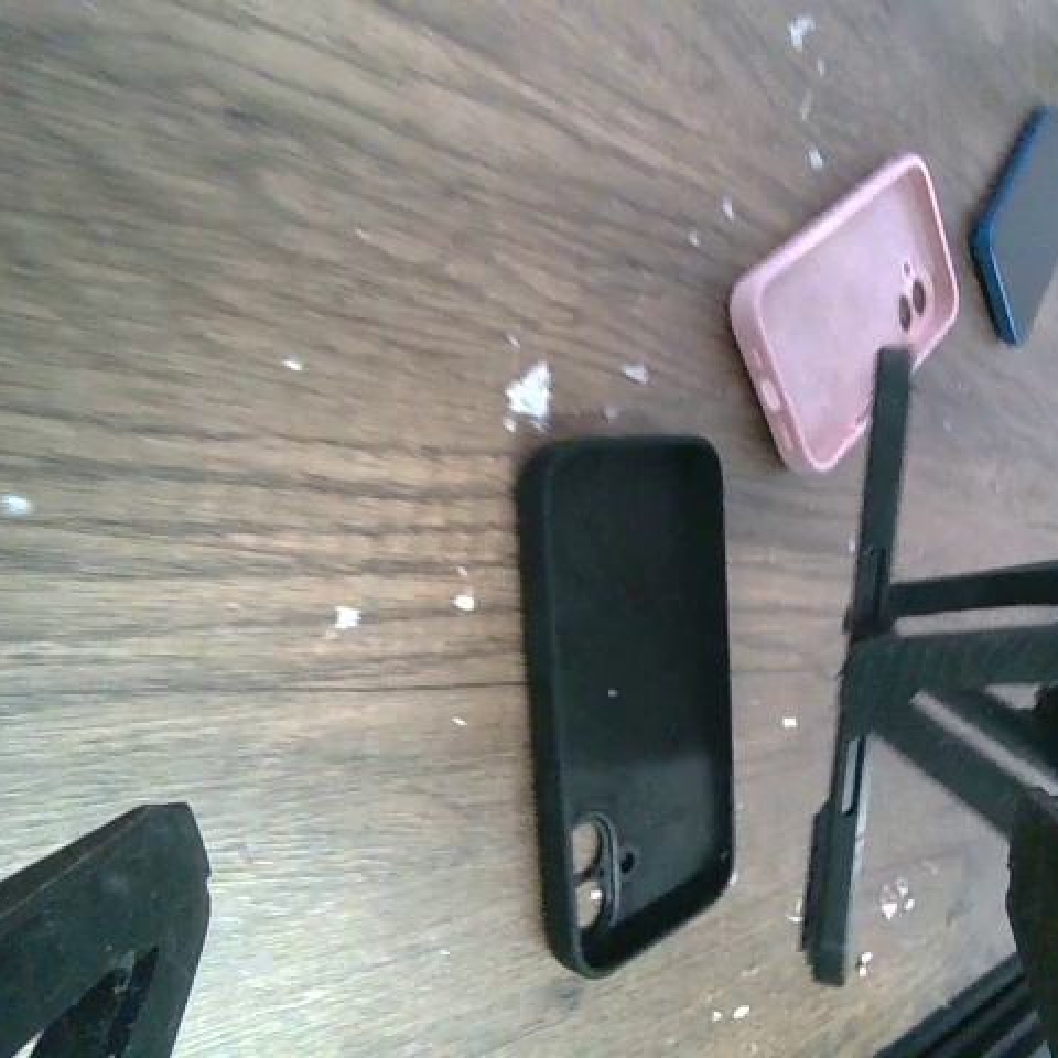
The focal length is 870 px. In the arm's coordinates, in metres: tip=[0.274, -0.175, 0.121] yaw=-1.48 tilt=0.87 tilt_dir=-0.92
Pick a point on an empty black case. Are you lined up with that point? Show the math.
Empty black case: at (622, 682)
Spot straight below the gripper: (212, 704)
Offset right in the picture ≈ 0.117 m
Offset up in the picture ≈ -0.010 m (measured in the arm's xy plane; from this camera angle, the point appears above the landing spot)
Picture right, in the arm's axes = (cos(yaw), sin(yaw)) = (cos(-1.48), sin(-1.48)) = (0.091, -0.996)
Picture up, in the arm's axes = (-sin(yaw), cos(yaw)) = (0.996, 0.091)
Move = offset right × picture right + offset up × picture up = 0.117 × (0.091, -0.996) + (-0.010) × (0.996, 0.091) = (0.001, -0.117) m
Target = tip + move = (0.274, -0.175) + (0.001, -0.117) = (0.275, -0.292) m
Length of the move = √(0.001² + (-0.117)²) = 0.117 m
Lined up (within 0.02 m)? 0.117 ≥ 0.02, so no
